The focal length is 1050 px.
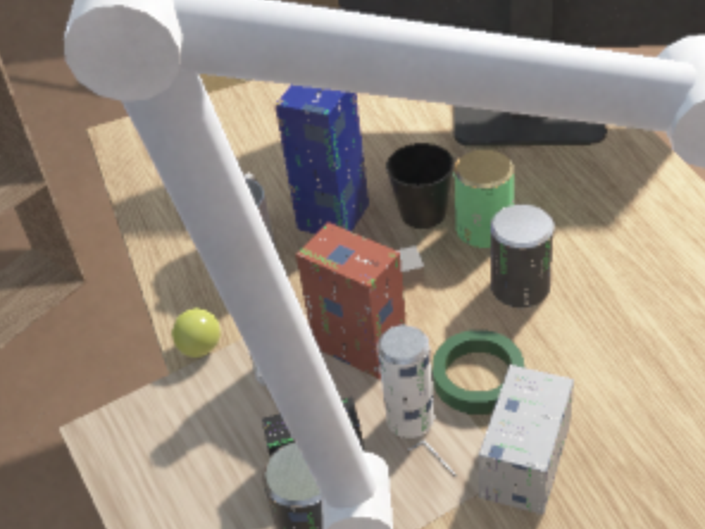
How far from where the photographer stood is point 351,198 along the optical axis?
1.366 metres

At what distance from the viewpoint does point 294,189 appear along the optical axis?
135.5 cm

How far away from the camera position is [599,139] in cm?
147.1

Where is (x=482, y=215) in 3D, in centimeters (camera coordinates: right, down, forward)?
(16.2, -6.1, 130.5)

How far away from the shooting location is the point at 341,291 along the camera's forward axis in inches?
44.91

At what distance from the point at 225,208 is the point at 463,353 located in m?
0.652

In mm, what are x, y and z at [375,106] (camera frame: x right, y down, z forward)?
(34, -241, 1590)

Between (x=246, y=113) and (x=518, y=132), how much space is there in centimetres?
41.7

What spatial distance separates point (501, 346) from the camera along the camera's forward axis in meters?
1.200

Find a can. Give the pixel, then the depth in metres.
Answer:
[482,194], 1.280 metres

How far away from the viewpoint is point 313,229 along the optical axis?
4.576ft

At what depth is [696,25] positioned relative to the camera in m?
1.414

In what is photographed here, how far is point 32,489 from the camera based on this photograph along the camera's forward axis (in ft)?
6.617

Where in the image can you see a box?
(322, 156)
